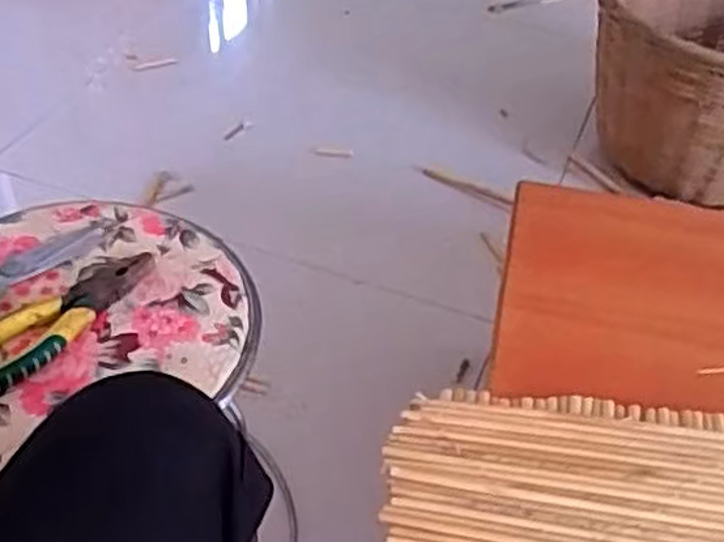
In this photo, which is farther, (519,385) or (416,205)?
(416,205)

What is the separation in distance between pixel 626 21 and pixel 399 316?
0.51 m

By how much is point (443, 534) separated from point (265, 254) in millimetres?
656

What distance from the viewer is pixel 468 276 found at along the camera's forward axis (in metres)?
1.20

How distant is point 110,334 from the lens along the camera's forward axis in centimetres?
64.6

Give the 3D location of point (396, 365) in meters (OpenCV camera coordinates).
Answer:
(0.041, 0.116, 1.073)

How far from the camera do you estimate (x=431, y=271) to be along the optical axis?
3.981ft

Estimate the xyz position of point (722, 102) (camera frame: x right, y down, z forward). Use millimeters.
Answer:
(457, -214, 1155)

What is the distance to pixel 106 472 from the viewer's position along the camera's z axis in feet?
1.55

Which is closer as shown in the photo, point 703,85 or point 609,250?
point 609,250

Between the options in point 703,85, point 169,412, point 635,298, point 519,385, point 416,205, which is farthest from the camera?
point 416,205

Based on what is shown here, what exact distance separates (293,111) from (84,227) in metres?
0.80

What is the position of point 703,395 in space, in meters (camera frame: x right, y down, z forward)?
(0.280, 0.103, 0.735)

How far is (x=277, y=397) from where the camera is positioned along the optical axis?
3.346 feet

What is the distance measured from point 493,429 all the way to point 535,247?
24.3 centimetres

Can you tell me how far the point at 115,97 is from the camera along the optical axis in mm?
1616

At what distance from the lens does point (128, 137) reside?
61.81 inches

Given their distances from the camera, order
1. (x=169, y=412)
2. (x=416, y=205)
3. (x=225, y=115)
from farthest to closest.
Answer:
(x=225, y=115)
(x=416, y=205)
(x=169, y=412)

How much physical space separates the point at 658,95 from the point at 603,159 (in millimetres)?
177

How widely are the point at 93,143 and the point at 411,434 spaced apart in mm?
1060

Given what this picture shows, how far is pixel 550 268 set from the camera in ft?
2.74

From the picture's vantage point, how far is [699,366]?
0.75 metres
